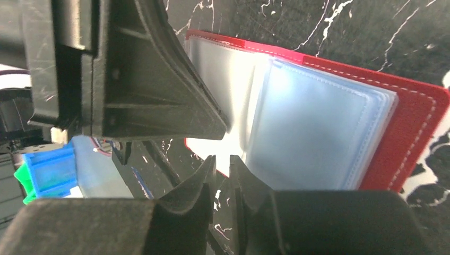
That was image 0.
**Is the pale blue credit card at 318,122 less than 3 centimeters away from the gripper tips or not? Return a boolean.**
false

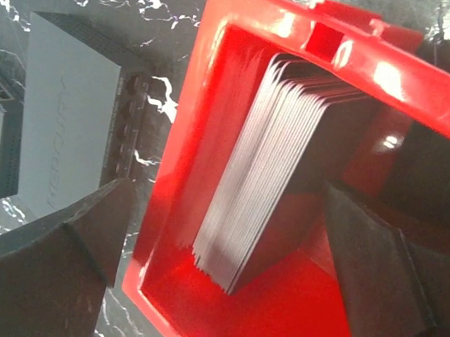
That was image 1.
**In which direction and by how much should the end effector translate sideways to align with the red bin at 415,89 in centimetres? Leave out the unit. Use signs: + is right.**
3.6

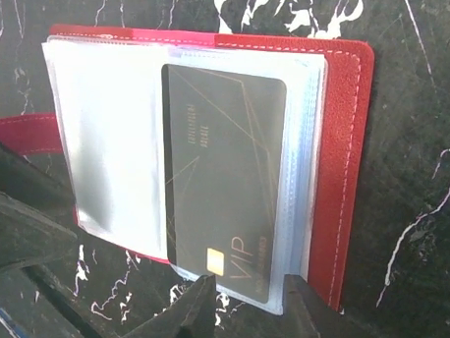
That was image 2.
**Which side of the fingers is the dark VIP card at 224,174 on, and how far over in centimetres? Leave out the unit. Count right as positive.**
-0.9

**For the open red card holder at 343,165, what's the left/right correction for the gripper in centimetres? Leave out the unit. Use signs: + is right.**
3.1

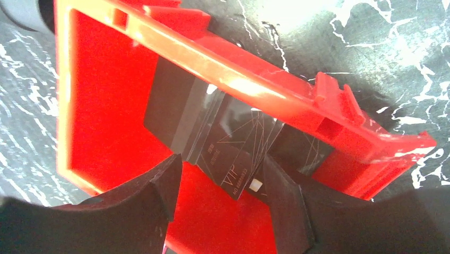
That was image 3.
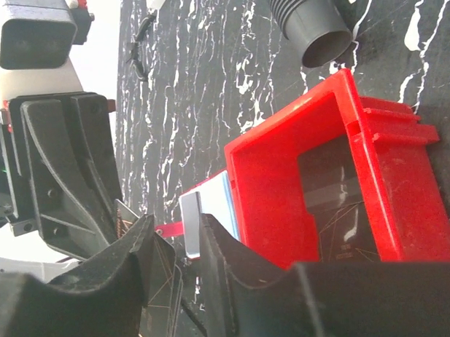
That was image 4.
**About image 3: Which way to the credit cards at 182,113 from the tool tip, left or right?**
left

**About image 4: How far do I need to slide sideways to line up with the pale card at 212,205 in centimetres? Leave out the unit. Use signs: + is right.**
4.6

